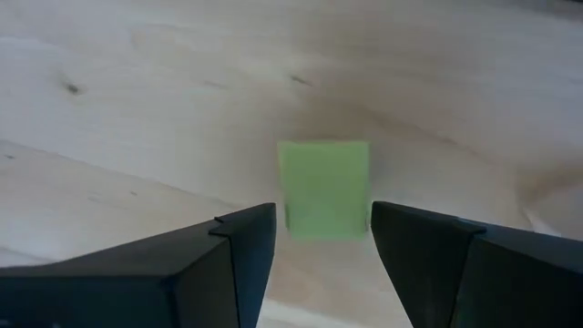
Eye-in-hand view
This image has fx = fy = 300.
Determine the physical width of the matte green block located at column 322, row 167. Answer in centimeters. 3.2 cm.
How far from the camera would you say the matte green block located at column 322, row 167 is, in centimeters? 10.8 cm.
